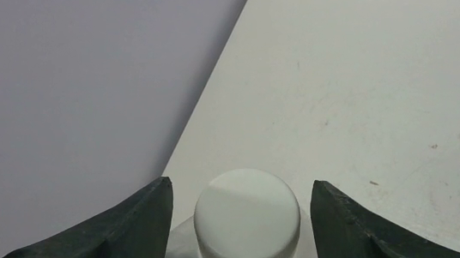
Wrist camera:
[INFO] hand lateral shift for the white cap (inches; count right as positive): +0.1
[INFO] lens-to-white cap distance (inches): 5.7
